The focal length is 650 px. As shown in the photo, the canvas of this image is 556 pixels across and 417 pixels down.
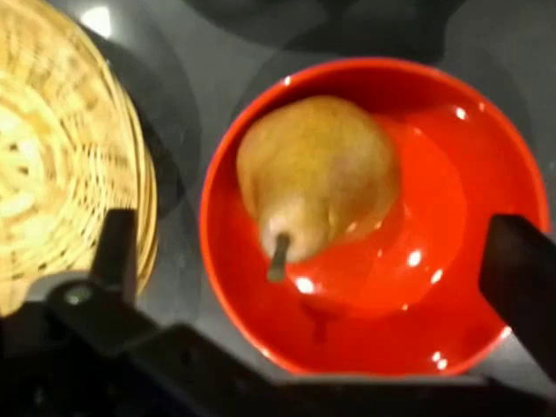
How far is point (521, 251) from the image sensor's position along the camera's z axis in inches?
6.03

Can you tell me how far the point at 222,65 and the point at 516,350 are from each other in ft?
0.657

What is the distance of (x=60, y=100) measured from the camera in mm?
308

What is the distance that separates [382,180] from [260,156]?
0.158 feet

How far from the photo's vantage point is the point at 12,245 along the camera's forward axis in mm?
319

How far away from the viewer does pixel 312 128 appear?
25.4cm

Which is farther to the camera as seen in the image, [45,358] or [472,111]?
[472,111]

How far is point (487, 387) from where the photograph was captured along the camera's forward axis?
0.103 meters

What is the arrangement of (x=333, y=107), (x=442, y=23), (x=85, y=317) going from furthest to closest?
(x=442, y=23) → (x=333, y=107) → (x=85, y=317)

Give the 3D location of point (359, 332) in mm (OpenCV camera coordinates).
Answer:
(37, 58, 313)

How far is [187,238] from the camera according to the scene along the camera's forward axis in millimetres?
332

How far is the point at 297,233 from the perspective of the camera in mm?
222

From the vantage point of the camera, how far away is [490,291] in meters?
0.168

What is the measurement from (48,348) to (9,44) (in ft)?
0.775

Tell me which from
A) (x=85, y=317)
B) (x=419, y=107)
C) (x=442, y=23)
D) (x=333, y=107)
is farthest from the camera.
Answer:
(x=442, y=23)

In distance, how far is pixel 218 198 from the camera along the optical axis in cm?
28.7

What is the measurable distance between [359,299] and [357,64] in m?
0.116

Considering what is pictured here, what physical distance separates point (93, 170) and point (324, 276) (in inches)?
4.87

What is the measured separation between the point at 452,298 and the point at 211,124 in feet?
0.460

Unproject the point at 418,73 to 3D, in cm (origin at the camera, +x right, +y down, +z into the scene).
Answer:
(5.6, -5.5, 26.8)

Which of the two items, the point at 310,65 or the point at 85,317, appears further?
the point at 310,65

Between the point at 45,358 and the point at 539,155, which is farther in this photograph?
the point at 539,155

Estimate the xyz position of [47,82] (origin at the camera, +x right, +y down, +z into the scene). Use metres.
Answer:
(-0.114, -0.062, 0.306)
